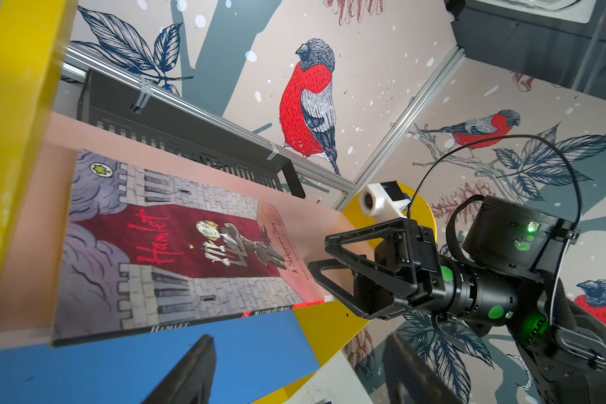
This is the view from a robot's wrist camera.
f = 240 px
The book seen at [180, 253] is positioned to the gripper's left.
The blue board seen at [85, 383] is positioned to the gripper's left.
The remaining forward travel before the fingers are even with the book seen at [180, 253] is 8.0 cm.
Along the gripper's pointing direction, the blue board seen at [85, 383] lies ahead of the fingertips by 11.5 cm.
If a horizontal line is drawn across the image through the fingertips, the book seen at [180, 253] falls above it.
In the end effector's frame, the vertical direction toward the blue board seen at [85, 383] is down.
